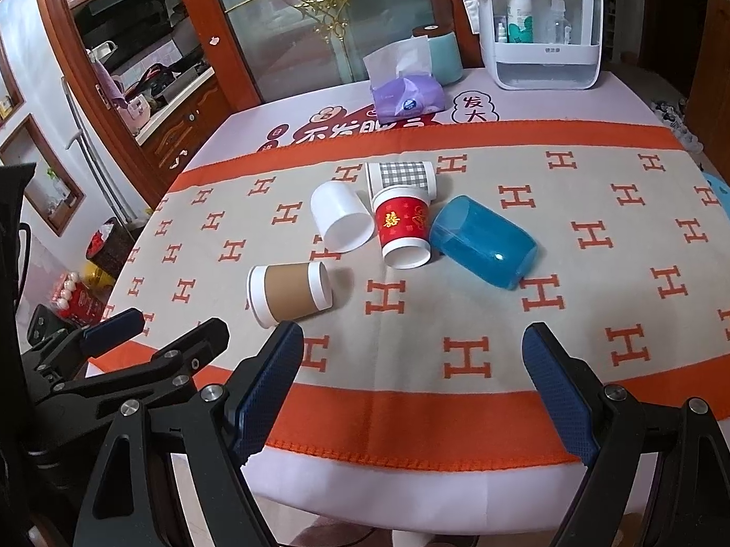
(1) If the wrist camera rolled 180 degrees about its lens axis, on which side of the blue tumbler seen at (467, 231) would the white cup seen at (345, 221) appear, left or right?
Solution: Right.
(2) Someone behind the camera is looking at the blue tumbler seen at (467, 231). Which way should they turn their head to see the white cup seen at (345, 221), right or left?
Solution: Left.
